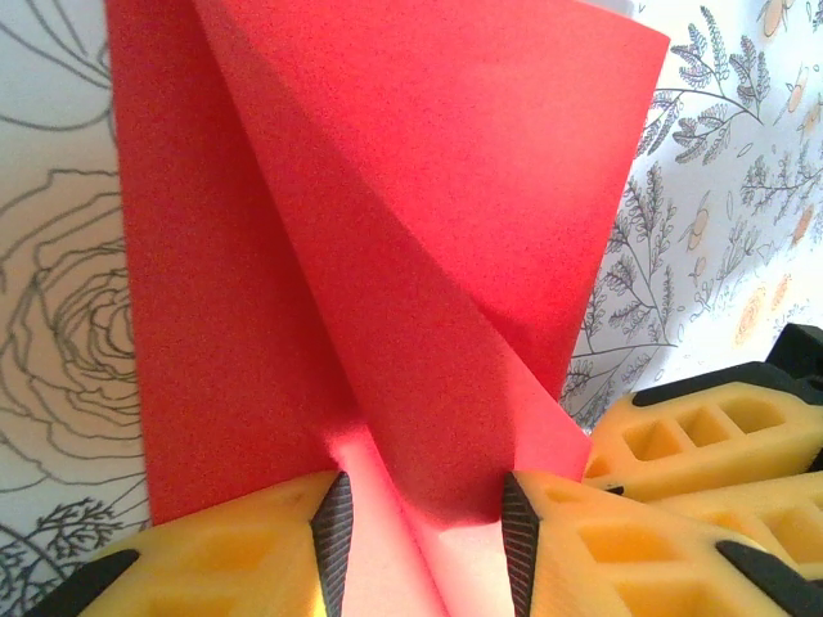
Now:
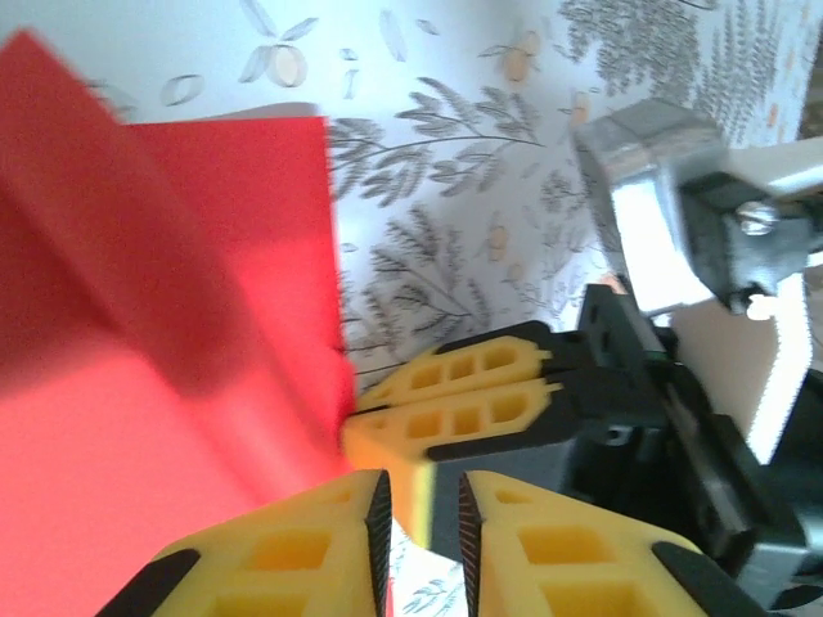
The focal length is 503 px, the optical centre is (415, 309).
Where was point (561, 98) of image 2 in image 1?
[791, 69]
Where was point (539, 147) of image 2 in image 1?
[759, 123]
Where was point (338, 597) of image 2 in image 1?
on the gripper
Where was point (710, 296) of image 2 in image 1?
out of view
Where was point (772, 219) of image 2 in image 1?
out of view
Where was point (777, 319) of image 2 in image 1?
out of view
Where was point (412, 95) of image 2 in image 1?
[690, 27]
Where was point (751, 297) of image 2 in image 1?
out of view
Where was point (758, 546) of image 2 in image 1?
out of view
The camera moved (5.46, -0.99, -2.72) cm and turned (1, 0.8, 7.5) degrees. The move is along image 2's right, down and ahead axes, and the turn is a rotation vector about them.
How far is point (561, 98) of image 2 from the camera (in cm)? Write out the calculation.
In image 1: (791, 69)
Lens distortion: small
With the camera's turn undone = (791, 69) rotated by (-1, -0.8, -7.5) degrees = (744, 36)
Parallax in x = 744 - 561 = 183 px
Pixels from centre = 744 - 415 = 329 px
Depth = (focal length * move right - pixels from centre * move ahead) / parallax = (503 * 5.46 - 329 * (-2.72)) / 183 = (2746.38 - (-894.88)) / 183 = 3641.26 / 183 = 19.9 cm
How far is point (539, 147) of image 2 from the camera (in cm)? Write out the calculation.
In image 1: (759, 123)
Lens distortion: small
With the camera's turn undone = (759, 123) rotated by (-1, -0.8, -7.5) degrees = (720, 92)
Parallax in x = 720 - 539 = 181 px
Pixels from centre = 720 - 415 = 305 px
Depth = (focal length * move right - pixels from centre * move ahead) / parallax = (503 * 5.46 - 305 * (-2.72)) / 181 = (2746.38 - (-829.6)) / 181 = 3575.98 / 181 = 19.8 cm
